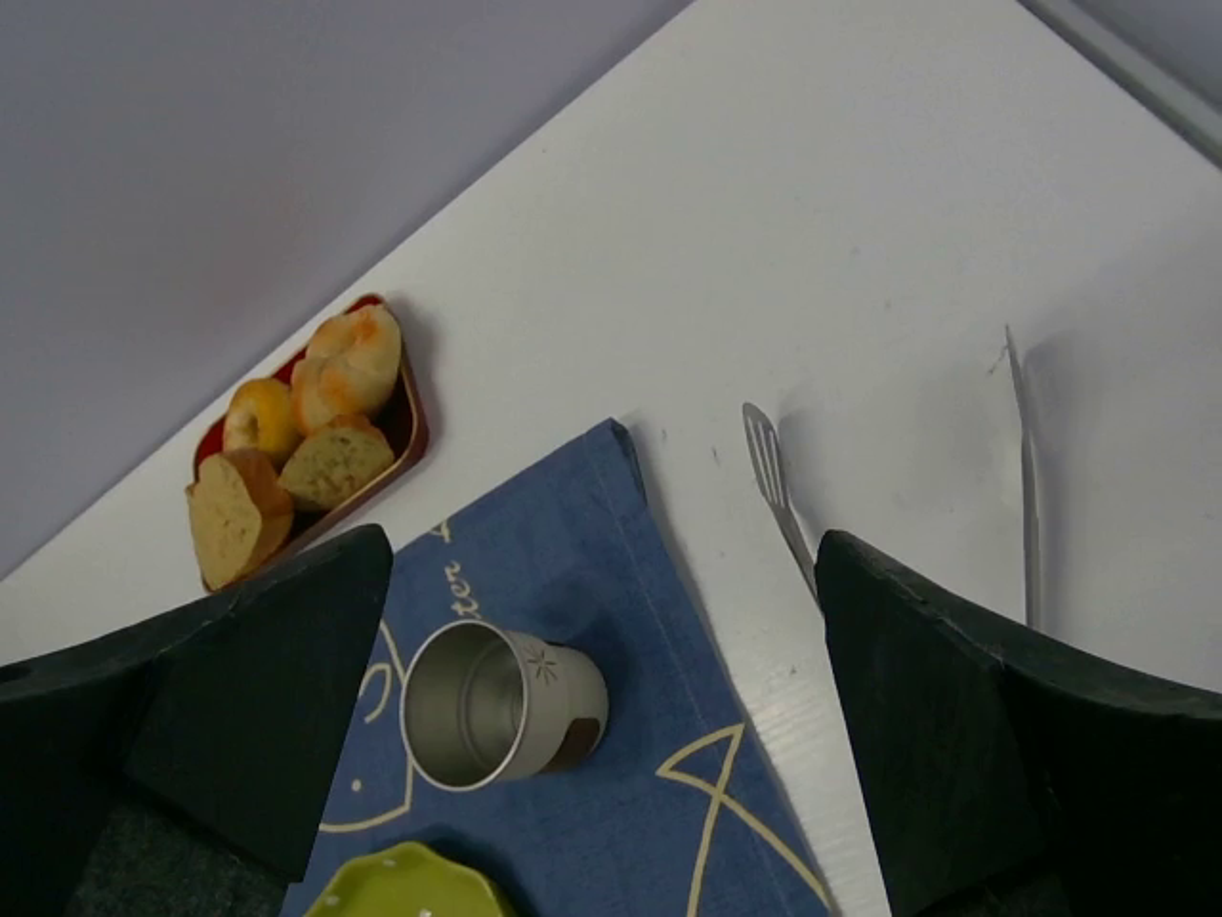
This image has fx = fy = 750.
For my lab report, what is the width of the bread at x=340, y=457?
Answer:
5.0 centimetres
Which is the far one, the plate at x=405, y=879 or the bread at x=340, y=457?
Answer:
the bread
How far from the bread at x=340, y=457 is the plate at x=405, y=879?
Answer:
26.3 centimetres
